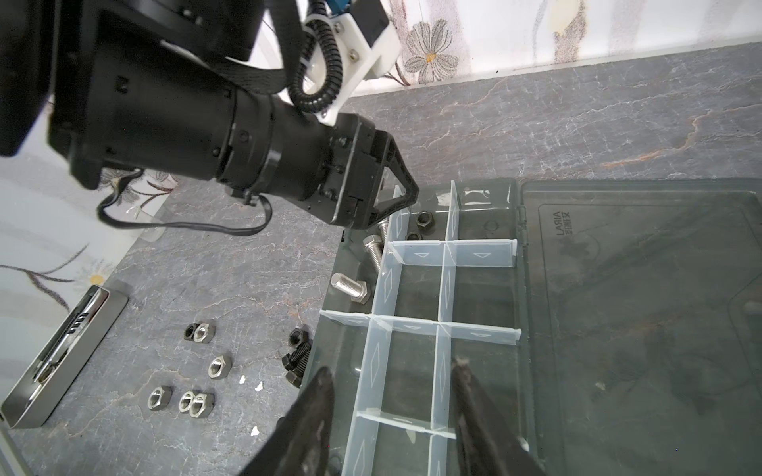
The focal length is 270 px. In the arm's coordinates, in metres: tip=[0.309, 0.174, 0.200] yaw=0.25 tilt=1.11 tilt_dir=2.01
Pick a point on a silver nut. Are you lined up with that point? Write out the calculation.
Silver nut: pixel (220, 365)
Where the gripper would land, going straight down: (462, 413)
Offset right in the image: about -0.308 m
Offset up in the image: about 0.053 m
Image right, in the arm's axes = (cos(yaw), sin(yaw)) = (cos(0.25), sin(0.25)) = (0.969, 0.247)
Image up, in the arm's axes = (-sin(yaw), cos(yaw)) = (-0.247, 0.969)
Move = offset right * image right + offset up * image up = -0.308 * (0.969, 0.247) + 0.053 * (-0.247, 0.969) = (-0.312, -0.025) m
Goal = tip + move = (0.309, 0.174) + (-0.312, -0.025) = (-0.003, 0.149) m
Distance to move = sqrt((-0.312)^2 + (-0.025)^2) = 0.313 m
Lined up (within 0.02 m)? 0.313 >= 0.02, so no
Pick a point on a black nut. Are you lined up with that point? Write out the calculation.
Black nut: pixel (424, 220)
Where the gripper would land, going straight down: (462, 413)
Offset right in the image: about -0.016 m
Offset up in the image: about 0.195 m
Image right, in the arm's axes = (cos(yaw), sin(yaw)) = (cos(0.25), sin(0.25)) = (0.969, 0.247)
Image up, in the arm's axes = (-sin(yaw), cos(yaw)) = (-0.247, 0.969)
Move = offset right * image right + offset up * image up = -0.016 * (0.969, 0.247) + 0.195 * (-0.247, 0.969) = (-0.064, 0.185) m
Goal = tip + move = (0.309, 0.174) + (-0.064, 0.185) = (0.245, 0.359) m
Distance to move = sqrt((-0.064)^2 + 0.185^2) = 0.196 m
Lined up (within 0.02 m)? 0.196 >= 0.02, so no
